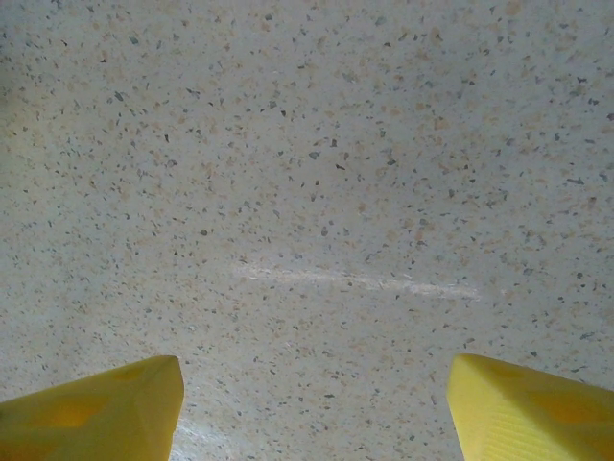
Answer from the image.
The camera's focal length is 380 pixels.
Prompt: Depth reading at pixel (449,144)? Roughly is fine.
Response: 6 inches.

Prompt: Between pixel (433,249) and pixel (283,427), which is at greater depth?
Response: That would be pixel (283,427).

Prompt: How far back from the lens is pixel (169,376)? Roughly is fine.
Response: 3 inches.

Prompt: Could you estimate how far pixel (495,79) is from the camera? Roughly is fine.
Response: Estimated at 5 inches.

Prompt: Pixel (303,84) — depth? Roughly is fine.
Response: Its depth is about 6 inches.

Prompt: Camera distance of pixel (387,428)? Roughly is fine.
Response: I'd say 8 inches.

